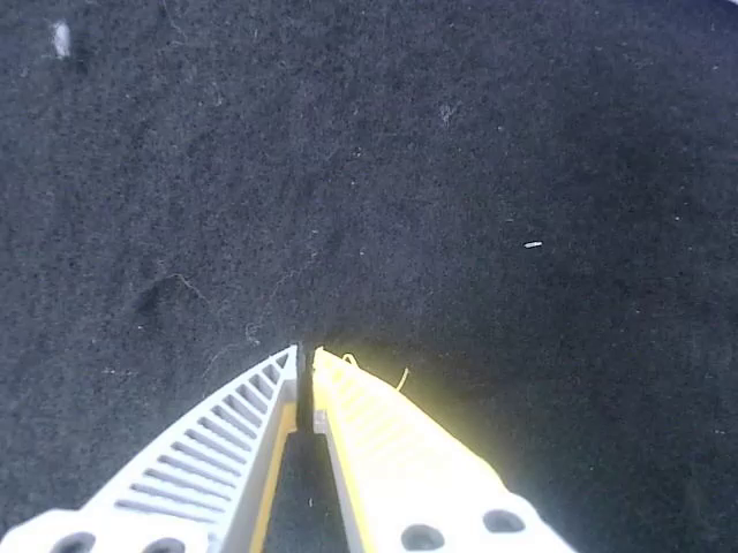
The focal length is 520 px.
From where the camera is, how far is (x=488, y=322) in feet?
0.53

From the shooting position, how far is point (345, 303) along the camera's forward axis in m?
0.17

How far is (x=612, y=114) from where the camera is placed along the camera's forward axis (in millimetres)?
168

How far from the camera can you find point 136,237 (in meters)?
0.17

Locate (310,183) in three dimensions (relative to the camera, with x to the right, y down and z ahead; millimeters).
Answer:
(-15, -27, 168)

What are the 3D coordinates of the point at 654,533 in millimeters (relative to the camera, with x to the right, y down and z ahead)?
(89, 80, 156)

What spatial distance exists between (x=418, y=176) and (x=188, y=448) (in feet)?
0.35

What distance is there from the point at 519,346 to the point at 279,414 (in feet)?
0.27

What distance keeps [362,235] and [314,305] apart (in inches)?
1.07

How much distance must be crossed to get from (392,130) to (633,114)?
77 mm

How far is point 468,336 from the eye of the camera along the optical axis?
162 mm

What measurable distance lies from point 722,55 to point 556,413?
0.421ft

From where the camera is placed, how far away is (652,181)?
0.544 feet

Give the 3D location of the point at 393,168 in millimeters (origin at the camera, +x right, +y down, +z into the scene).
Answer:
(12, -32, 168)

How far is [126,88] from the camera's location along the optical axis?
17.0 cm

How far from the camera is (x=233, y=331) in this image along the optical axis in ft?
0.54

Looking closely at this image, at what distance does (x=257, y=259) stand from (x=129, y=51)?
0.264 feet

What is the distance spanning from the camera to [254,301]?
16.5cm
